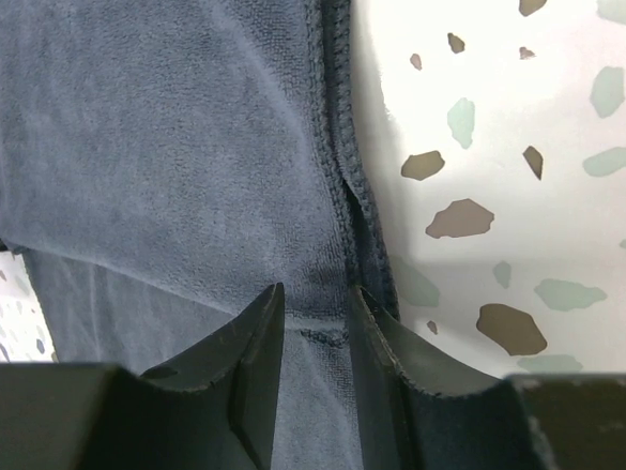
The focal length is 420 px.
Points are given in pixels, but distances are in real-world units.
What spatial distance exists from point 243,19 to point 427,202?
3.47 inches

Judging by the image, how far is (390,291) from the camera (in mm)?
145

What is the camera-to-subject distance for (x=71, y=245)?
0.25 m

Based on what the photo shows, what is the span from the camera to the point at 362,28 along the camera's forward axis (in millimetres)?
129

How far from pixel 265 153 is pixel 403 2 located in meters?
0.07

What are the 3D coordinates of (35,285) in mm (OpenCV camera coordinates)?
(-202, 37, 306)

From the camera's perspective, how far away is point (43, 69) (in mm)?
215

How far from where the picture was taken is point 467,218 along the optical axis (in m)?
0.13

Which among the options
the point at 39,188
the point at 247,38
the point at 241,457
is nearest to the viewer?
the point at 241,457

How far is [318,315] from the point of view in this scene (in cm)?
16.5

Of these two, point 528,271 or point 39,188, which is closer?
point 528,271

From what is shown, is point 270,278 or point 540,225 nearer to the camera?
point 540,225

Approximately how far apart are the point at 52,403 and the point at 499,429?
0.117 feet

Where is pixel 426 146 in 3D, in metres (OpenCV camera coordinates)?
(0.035, -0.027, 0.129)

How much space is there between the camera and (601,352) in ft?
0.39

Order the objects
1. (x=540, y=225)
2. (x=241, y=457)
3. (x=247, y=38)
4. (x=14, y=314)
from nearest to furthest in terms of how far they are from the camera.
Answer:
(x=241, y=457) → (x=540, y=225) → (x=247, y=38) → (x=14, y=314)

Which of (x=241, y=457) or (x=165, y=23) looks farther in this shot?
(x=165, y=23)

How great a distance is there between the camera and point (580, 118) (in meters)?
0.10

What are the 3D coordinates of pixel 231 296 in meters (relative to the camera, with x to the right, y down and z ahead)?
(-0.036, 0.027, 0.186)

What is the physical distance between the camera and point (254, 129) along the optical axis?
0.528 ft

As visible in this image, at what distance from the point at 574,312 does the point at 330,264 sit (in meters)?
0.08

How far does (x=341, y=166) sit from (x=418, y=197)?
2.7cm

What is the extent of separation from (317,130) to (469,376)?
0.10 m
